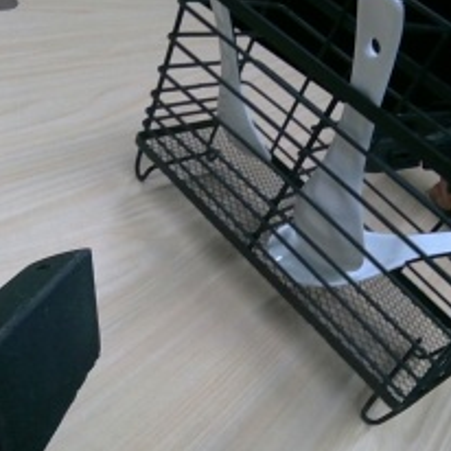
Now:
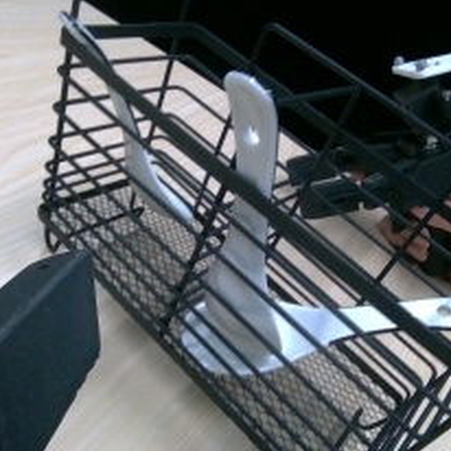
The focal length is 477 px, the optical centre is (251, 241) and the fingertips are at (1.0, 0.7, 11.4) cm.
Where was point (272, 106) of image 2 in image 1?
[402, 14]
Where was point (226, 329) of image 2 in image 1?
[320, 240]
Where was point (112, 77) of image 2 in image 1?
out of view
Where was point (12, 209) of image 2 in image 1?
[104, 140]
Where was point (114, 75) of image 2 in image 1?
out of view
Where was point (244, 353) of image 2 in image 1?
[336, 261]
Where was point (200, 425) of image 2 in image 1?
[277, 336]
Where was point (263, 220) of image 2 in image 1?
[371, 126]
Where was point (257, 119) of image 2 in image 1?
[384, 28]
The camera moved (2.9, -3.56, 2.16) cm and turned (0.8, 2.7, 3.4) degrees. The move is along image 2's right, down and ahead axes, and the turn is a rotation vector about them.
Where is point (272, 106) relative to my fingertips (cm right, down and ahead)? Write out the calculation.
In image 1: (402, 14)
Lens distortion: small
Without the rotation = (402, 14) rotated by (-0.8, -2.7, -3.4) degrees = (364, 17)
Parallax in x = 364 - 272 = 92 px
Pixels from centre = 364 - 251 = 113 px
Depth = (focal length * move right - pixels from centre * move ahead) / parallax = (477 * 2.9 - 113 * 2.16) / 92 = (1383.3 - 244.08) / 92 = 1139.22 / 92 = 12.4 cm
Right of the camera = (x - centre x) * depth / focal length = (272 - 251) * 12.4 / 477 = 0.5 cm
Down from the camera = (y - centre y) * depth / focal length = (106 - 241) * 12.4 / 477 = -3.5 cm
Offset = (right, down, depth) - fingertips = (0.5, -3.5, 12.4) - (1.0, 0.7, 11.4) = (-0.5, -4.2, 1.0) cm
Would the fingertips close on that exact spot? no
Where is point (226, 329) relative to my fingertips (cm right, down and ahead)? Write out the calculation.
In image 1: (320, 240)
Lens distortion: small
Without the rotation = (320, 240) rotated by (-0.8, -2.7, -3.4) degrees = (297, 243)
Parallax in y = 243 - 329 = -86 px
Pixels from centre = 243 - 241 = 2 px
Depth = (focal length * move down - pixels from centre * move ahead) / parallax = (477 * (-3.56) - 2 * 2.16) / (-86) = (-1698.12 - 4.32) / (-86) = -1702.44 / (-86) = 19.8 cm
Right of the camera = (x - centre x) * depth / focal length = (226 - 251) * 19.8 / 477 = -1.0 cm
Down from the camera = (y - centre y) * depth / focal length = (329 - 241) * 19.8 / 477 = 3.7 cm
Offset = (right, down, depth) - fingertips = (-1.0, 3.7, 19.8) - (1.0, 0.7, 11.4) = (-2.0, 3.0, 8.4) cm
Would the fingertips close on that exact spot? no
